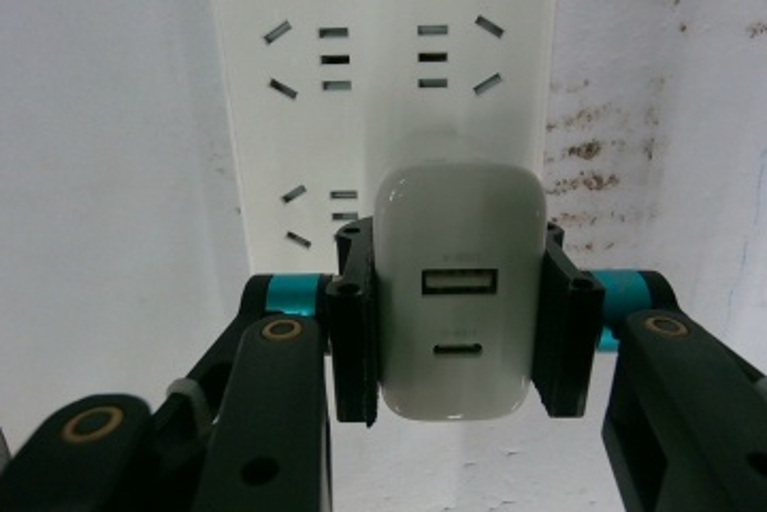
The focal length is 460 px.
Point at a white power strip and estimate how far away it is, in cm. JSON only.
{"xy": [373, 84], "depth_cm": 12.1}
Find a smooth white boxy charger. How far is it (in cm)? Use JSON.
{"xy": [459, 229], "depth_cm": 8.9}
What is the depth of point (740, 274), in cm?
16.7
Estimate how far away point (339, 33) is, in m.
0.116
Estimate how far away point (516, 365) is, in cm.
9.7
